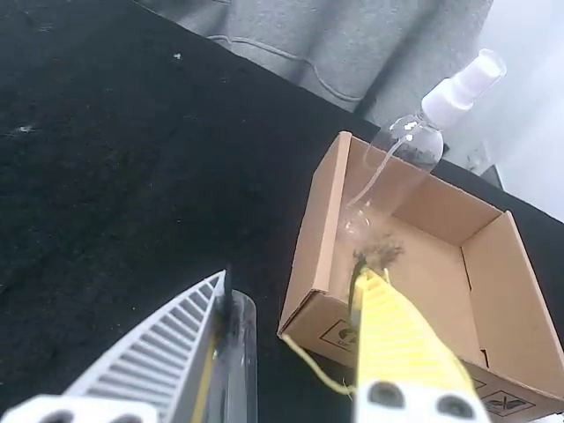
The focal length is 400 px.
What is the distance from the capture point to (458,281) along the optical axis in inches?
12.37

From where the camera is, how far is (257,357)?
21.2 cm

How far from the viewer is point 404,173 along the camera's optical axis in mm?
257

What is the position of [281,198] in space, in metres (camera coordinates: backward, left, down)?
(-0.299, -0.008, -0.007)

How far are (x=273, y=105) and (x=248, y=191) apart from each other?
0.122m

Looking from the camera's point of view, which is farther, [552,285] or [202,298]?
[552,285]

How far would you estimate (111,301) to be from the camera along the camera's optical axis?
0.660 ft

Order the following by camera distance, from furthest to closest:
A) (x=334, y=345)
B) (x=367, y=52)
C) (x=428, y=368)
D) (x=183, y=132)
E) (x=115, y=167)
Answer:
(x=367, y=52)
(x=183, y=132)
(x=115, y=167)
(x=334, y=345)
(x=428, y=368)

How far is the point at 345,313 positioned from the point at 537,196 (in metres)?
1.080

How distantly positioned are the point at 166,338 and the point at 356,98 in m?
0.513

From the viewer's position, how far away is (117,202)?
0.240m

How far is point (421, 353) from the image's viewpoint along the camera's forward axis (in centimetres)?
9.0

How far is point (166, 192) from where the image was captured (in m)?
0.259

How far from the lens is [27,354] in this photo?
0.566ft

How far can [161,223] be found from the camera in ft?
0.795

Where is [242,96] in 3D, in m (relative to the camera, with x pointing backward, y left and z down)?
(-0.365, 0.026, -0.101)

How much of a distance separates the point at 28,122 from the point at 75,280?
11.6 centimetres

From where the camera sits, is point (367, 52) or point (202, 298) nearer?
point (202, 298)

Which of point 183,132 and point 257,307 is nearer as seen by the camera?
point 257,307

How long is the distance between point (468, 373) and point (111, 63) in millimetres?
322

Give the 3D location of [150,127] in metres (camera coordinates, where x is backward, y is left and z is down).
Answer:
(-0.292, 0.088, -0.058)

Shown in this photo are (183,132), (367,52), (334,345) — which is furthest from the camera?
(367,52)

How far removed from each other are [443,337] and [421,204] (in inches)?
4.05
